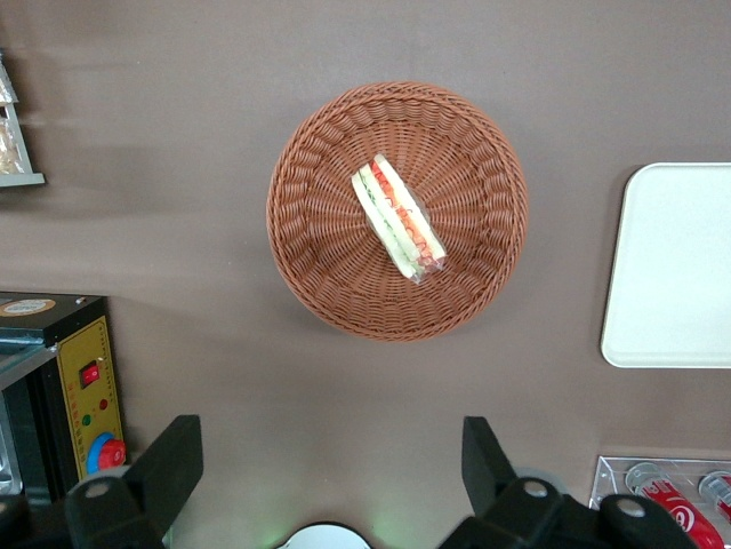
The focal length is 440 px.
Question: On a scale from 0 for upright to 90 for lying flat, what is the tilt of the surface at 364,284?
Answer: around 90 deg

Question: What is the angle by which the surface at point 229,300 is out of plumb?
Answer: around 90 deg

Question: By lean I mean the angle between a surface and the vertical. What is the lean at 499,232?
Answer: around 28 deg

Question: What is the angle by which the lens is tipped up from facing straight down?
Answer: around 16 deg

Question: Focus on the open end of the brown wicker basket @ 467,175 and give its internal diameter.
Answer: around 272 mm

